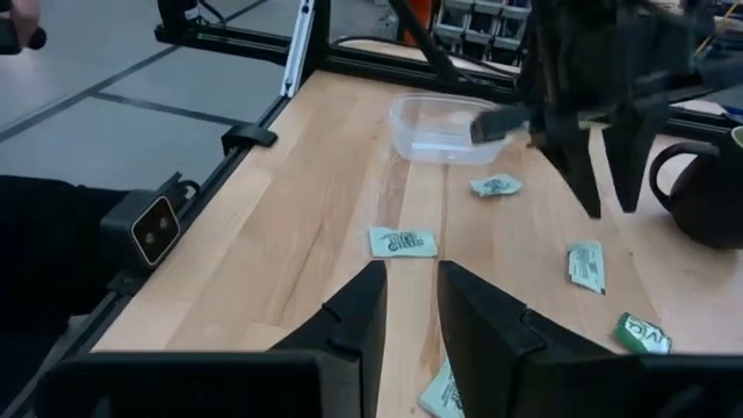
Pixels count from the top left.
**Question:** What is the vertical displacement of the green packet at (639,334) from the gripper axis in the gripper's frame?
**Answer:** down: 14.2 centimetres

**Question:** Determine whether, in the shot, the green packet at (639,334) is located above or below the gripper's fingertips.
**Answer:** below

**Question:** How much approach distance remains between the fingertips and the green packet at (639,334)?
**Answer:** 14.8 centimetres

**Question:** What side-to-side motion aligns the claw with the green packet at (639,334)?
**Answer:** right: 20.2 centimetres

